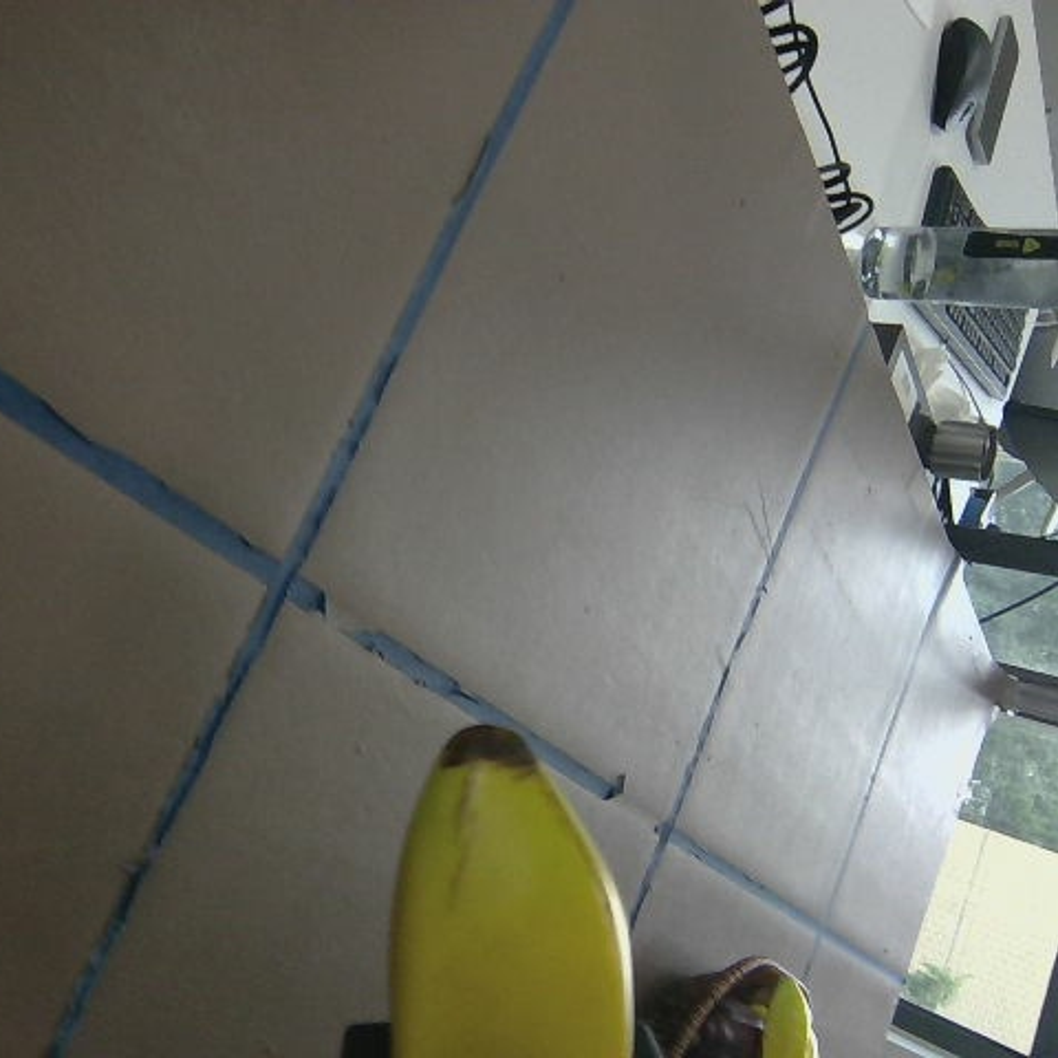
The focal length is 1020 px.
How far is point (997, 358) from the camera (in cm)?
134.8
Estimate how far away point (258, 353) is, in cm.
35.1
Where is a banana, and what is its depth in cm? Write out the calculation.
Pixel: (510, 948)
Opposite edges: (395, 891), (616, 891)
Size in pixels = 616 - 395 = 221 px
Real size ≈ 3.3 cm
Distance = focal length × real size / size in pixels = 1020 × 3.3 / 221 = 15.2 cm
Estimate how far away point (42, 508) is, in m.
0.303
